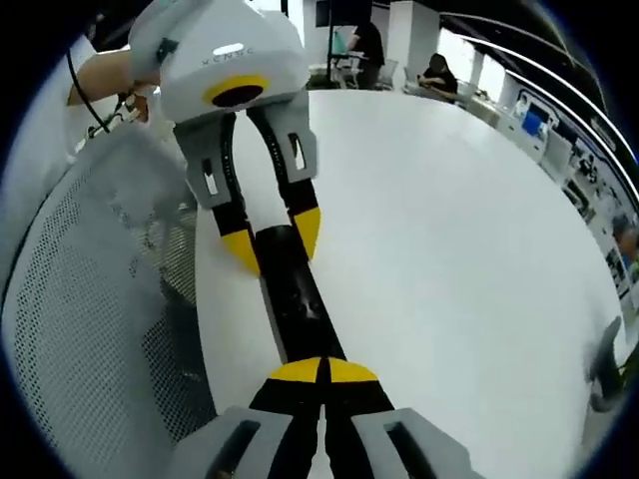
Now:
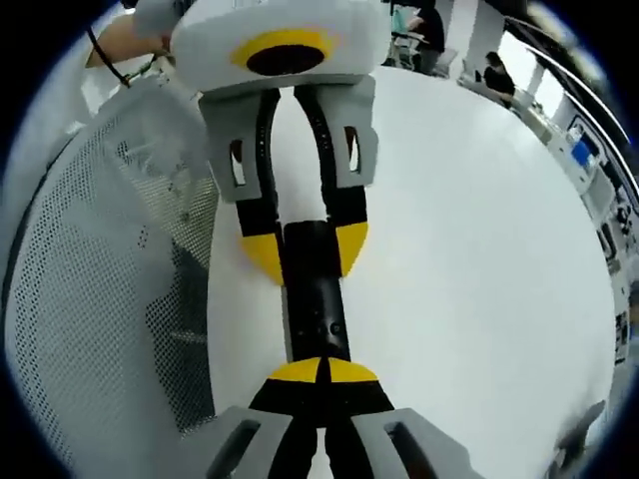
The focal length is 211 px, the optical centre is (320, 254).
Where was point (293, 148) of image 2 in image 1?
[254, 174]
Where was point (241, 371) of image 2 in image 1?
[234, 365]
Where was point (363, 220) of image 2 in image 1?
[315, 205]
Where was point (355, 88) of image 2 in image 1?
[292, 102]
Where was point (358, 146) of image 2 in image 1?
[301, 147]
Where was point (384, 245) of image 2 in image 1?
[344, 233]
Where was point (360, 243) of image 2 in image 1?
[317, 225]
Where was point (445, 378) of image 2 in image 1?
[437, 334]
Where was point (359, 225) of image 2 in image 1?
[313, 210]
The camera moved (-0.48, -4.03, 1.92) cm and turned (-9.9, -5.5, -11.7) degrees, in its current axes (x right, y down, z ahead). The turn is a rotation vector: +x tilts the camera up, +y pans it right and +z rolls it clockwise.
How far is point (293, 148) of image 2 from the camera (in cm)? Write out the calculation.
Same point in image 1: (254, 174)
Lens distortion: too large to triangulate
Depth by eye ≈ 22.7 cm
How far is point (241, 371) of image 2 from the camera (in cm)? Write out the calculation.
Same point in image 1: (234, 365)
Lens distortion: too large to triangulate
Depth by eye ≈ 12.8 cm
